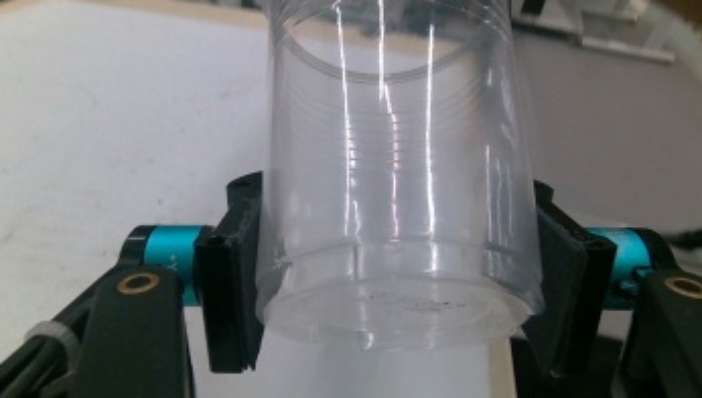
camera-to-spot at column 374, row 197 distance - 7.6 centimetres.
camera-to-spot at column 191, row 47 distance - 45.4 centimetres.
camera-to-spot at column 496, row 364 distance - 21.4 centimetres.
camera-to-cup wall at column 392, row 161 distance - 7.7 centimetres.
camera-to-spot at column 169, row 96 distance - 37.3 centimetres.
